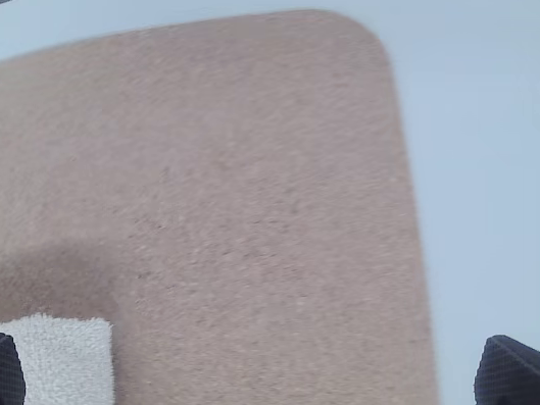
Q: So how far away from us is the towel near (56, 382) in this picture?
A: 23.6 cm
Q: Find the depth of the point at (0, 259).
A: 25.8 cm
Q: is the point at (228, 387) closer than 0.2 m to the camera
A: no
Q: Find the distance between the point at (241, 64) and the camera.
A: 28.6 cm
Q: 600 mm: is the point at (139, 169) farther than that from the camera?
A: no
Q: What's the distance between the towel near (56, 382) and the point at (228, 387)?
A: 8.2 cm
